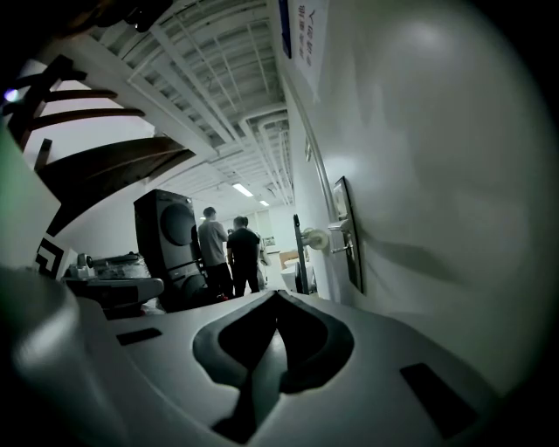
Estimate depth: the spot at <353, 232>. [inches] approx. 13 inches
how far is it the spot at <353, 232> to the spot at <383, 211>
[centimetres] approx. 14 centimetres
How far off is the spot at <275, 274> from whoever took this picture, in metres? approx. 3.62 metres
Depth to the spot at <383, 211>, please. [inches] approx. 8 inches
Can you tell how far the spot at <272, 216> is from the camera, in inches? approx. 175 inches
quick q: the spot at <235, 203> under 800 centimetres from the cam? yes
